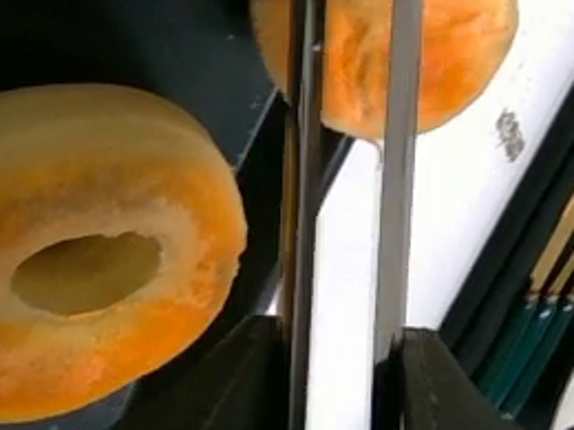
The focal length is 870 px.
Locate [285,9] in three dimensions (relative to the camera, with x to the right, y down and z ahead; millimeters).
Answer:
(0, -50, 216)

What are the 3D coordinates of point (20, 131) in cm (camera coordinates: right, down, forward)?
(-5.3, -1.7, 18.2)

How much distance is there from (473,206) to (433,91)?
16.1cm

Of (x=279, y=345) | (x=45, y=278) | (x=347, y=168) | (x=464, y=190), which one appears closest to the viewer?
(x=279, y=345)

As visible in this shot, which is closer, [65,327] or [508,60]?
[65,327]

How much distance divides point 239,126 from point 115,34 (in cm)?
5.1

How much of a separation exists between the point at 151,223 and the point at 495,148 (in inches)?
7.39

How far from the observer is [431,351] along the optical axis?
0.123m

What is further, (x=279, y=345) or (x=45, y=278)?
(x=45, y=278)

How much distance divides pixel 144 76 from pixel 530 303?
257 mm

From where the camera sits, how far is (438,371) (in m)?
0.114

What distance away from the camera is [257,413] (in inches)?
4.34

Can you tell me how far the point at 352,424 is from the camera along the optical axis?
392 mm

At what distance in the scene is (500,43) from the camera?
21.2cm

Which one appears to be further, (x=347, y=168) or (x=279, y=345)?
(x=347, y=168)

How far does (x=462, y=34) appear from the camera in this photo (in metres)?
0.207

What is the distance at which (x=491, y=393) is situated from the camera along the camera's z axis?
1.442 feet

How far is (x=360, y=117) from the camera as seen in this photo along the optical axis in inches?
8.63

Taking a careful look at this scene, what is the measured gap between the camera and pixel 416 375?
11.2cm

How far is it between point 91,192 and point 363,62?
7.1 centimetres

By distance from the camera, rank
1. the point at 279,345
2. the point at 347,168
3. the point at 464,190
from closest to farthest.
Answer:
the point at 279,345
the point at 347,168
the point at 464,190

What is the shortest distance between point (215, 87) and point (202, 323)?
6.5cm

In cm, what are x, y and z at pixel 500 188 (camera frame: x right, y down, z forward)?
(9.2, -1.1, 36.8)
